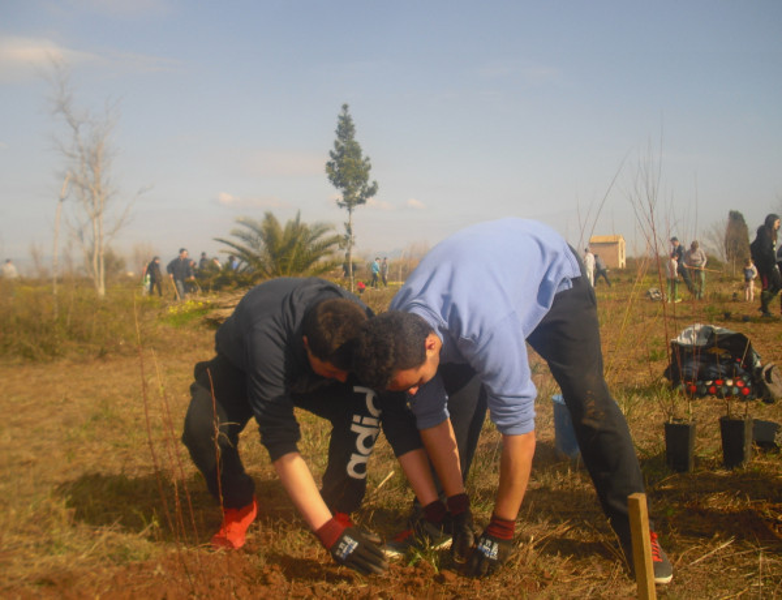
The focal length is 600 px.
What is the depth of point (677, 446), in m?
3.121
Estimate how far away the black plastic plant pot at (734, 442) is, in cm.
309.0
